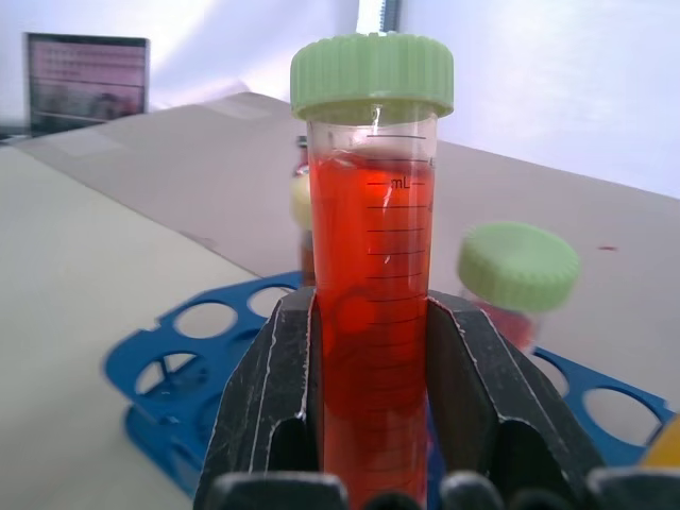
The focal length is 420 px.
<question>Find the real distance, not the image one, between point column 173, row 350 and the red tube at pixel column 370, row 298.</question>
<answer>It's about 114 mm.</answer>
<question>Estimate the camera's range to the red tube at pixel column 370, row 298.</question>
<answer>Depth: 82 mm.</answer>
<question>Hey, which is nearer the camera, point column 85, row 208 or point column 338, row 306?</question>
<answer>Point column 338, row 306 is nearer the lens.</answer>
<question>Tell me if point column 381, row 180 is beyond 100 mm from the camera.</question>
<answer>Nope</answer>
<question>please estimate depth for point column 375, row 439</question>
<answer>The camera is 90 mm from point column 375, row 439.</answer>
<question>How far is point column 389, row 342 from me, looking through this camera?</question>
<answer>84 mm.</answer>
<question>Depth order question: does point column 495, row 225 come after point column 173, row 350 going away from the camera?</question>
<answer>Nope</answer>
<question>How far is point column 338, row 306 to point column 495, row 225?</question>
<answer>Roughly 79 mm in a straight line.</answer>
